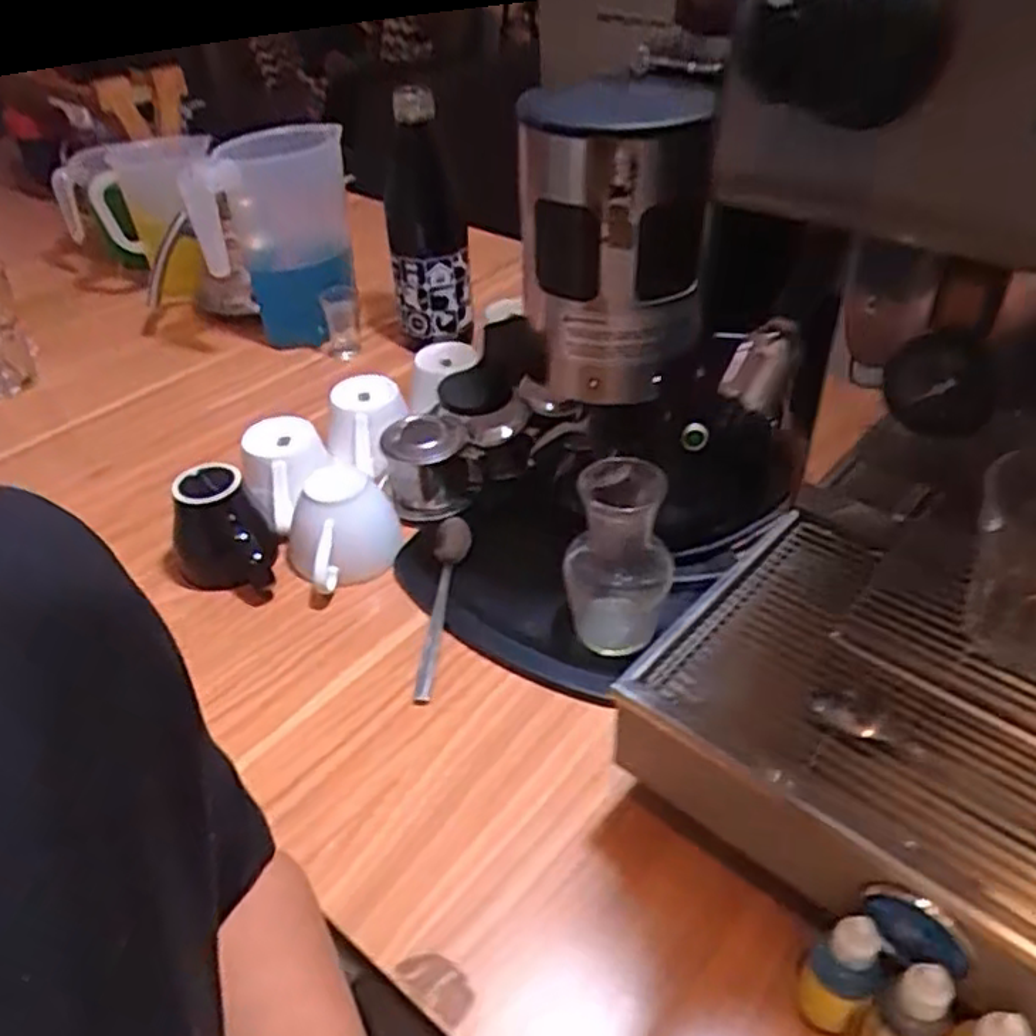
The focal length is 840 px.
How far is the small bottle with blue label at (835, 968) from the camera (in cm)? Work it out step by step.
Edge pixels: (865, 916), (818, 1032)
Physical size ≈ 5.6 cm
Size in pixels = √((865 − 818)² + (1032 − 916)²) = 125 px
Depth = focal length × physical size / size in pixels = 840 × 5.6 / 125 = 37.6 cm
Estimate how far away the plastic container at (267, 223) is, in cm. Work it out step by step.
Edge pixels: (273, 127), (273, 347)
Physical size ≈ 25.3 cm
Size in pixels = 347 − 127 = 220 px
Depth = focal length × physical size / size in pixels = 840 × 25.3 / 220 = 96.6 cm
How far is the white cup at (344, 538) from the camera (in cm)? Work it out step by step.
Edge pixels: (333, 462), (333, 594)
Physical size ≈ 10.2 cm
Size in pixels = 594 − 462 = 132 px
Depth = focal length × physical size / size in pixels = 840 × 10.2 / 132 = 64.9 cm
